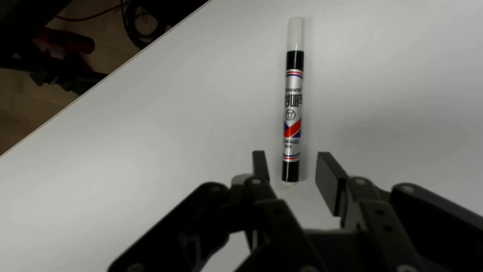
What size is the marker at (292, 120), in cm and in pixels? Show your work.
Actual size ≈ 14.6 cm
Opposite edges: (290, 182), (296, 17)
Apparent size = √((296 - 290)² + (182 - 17)²) = 165 px
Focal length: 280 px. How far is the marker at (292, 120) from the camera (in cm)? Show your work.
Depth = focal length × actual size / apparent size = 280 × 14.6 / 165 = 24.8 cm
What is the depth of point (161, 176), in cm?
28.8
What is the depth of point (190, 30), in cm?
26.6
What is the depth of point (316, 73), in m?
0.249
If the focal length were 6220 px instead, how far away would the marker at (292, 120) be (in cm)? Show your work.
Depth = focal length × actual size / apparent size = 6220 × 14.6 / 165 = 550.4 cm
